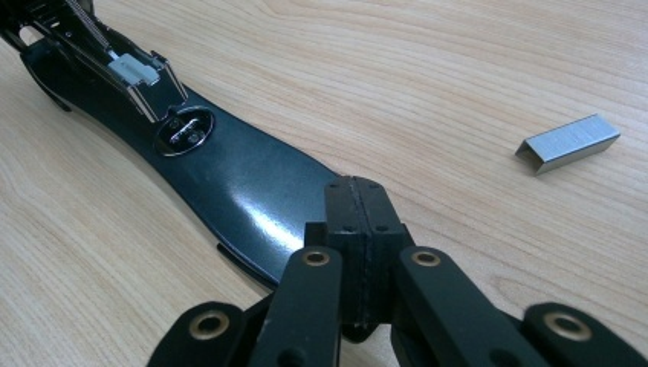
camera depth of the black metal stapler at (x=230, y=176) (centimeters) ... 13.2
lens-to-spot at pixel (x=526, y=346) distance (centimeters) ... 4.7
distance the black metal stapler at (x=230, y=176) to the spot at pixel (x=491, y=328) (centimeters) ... 10.6
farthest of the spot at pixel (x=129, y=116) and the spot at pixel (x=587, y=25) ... spot at pixel (x=587, y=25)
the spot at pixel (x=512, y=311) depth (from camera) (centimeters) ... 10.8
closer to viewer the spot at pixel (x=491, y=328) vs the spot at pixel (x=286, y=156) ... spot at pixel (x=491, y=328)
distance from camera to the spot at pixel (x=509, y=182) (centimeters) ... 13.4
